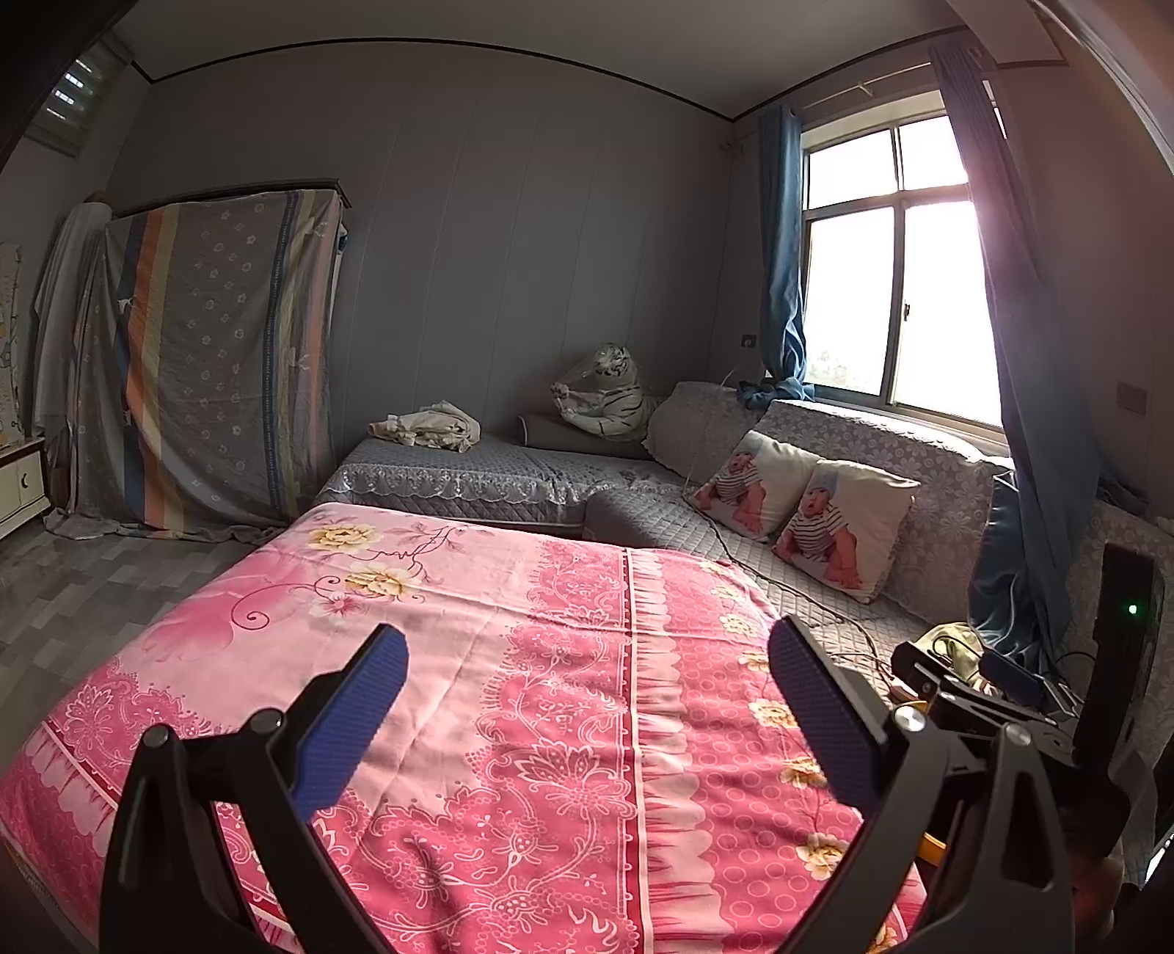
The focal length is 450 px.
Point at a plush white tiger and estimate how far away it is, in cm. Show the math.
Pixel: (601, 398)
Edges: (579, 362), (637, 439)
Size in pixels = √((637 - 579)² + (439 - 362)²) = 96 px
True size ≈ 53.7 cm
Distance from the camera = focal length · true size / size in pixels = 450 · 53.7 / 96 = 251.7 cm
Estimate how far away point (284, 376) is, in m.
1.60
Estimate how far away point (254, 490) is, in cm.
166.6
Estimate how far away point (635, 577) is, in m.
0.64
